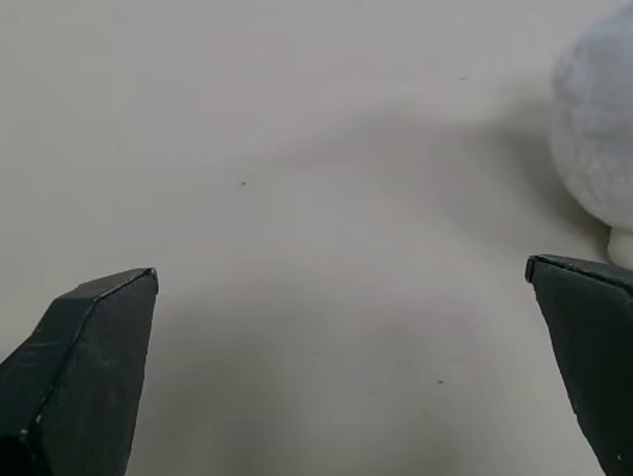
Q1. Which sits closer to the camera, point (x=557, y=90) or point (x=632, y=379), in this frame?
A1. point (x=632, y=379)

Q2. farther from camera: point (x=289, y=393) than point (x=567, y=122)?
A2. No.

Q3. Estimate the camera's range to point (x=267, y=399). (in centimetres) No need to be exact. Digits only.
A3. 13

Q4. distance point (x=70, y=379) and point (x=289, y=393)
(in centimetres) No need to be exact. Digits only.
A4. 7

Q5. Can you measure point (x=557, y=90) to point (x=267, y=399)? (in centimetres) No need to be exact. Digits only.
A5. 13

